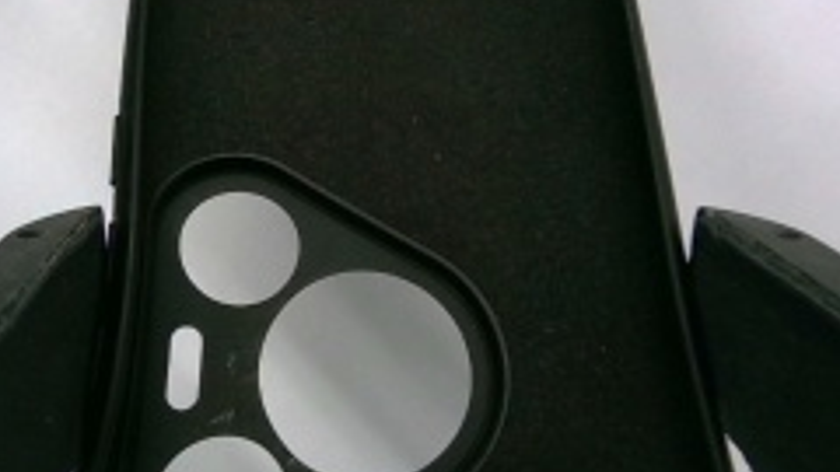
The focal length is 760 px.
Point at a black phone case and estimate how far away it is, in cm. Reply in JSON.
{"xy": [386, 50], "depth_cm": 10.4}
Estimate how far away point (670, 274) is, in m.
0.091
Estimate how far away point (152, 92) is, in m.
0.096
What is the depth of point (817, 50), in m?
0.197
